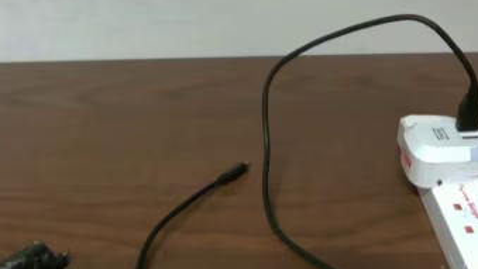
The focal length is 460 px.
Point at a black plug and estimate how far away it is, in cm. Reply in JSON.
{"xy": [468, 123], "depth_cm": 34.2}
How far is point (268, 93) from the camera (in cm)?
53.1
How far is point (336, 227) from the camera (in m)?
0.342
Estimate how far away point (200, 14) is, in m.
0.593
